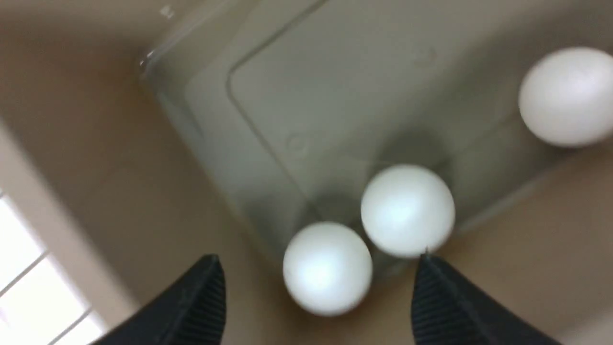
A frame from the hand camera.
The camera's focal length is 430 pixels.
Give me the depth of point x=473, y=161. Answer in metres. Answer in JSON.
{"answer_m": 0.201}
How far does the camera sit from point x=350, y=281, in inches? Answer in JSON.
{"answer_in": 6.9}
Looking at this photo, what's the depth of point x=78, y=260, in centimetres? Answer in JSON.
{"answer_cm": 12.7}
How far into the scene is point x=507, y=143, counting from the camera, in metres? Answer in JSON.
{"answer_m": 0.198}
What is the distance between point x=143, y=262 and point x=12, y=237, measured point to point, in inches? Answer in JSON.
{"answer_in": 5.3}
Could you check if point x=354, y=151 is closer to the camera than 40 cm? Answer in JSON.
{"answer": true}
